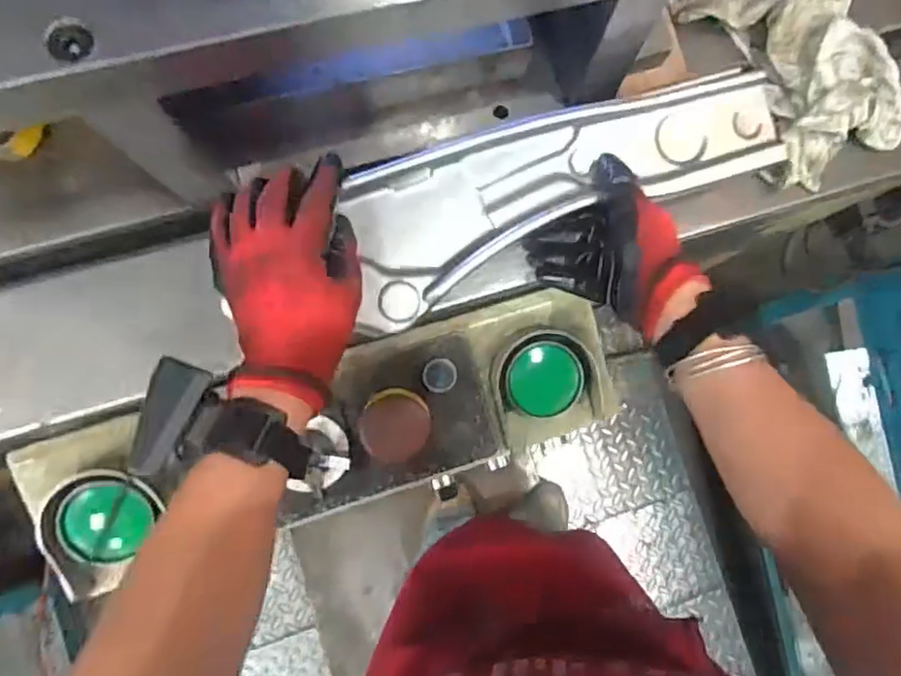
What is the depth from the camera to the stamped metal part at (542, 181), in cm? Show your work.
Edge pixels: (362, 257), (773, 119)
Real size across the view ≈ 33.4 cm
Size in the image = sqrt((773 - 362)^2 + (257 - 119)^2) = 434 px
Focal length ≈ 640 px
Depth = focal length * real size / size in the image = 640 * 33.4 / 434 = 49.3 cm
